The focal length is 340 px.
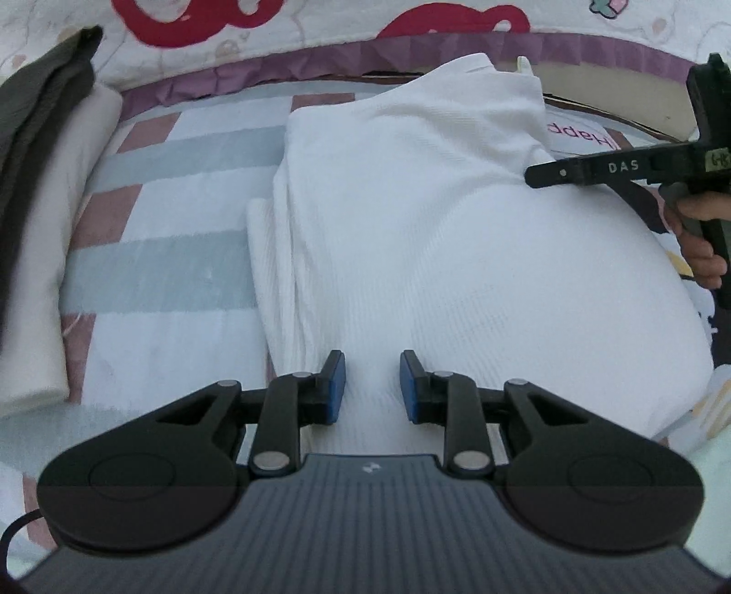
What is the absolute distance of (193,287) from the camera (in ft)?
0.64

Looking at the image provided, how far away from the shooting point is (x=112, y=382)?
156 mm

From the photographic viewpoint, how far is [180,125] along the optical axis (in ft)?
0.97

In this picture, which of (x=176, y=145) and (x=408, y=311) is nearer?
(x=408, y=311)

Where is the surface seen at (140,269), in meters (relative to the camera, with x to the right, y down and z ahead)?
(-0.159, -0.012, 0.199)

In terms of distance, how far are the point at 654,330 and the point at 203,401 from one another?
0.24 m

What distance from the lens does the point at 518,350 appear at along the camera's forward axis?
0.16 m

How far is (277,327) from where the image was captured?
0.533 feet

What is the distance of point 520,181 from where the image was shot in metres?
0.23

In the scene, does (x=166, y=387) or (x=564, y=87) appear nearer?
(x=166, y=387)

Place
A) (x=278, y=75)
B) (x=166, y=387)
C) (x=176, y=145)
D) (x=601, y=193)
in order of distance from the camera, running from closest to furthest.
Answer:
(x=166, y=387)
(x=601, y=193)
(x=176, y=145)
(x=278, y=75)

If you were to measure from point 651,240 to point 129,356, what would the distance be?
0.37m

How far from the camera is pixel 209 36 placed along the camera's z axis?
0.950 ft

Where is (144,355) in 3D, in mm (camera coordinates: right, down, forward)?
(-134, 41, 168)

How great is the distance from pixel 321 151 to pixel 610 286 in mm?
211

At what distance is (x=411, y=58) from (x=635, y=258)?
328 millimetres

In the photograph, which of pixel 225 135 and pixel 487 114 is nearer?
pixel 487 114

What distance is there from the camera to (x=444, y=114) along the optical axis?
223mm

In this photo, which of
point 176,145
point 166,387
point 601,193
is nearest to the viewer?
point 166,387

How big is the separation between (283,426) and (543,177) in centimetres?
23.7

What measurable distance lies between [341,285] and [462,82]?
20.0 cm

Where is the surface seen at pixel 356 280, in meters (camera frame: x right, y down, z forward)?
(-0.007, -0.003, 0.178)

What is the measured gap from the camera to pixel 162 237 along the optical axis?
0.702ft
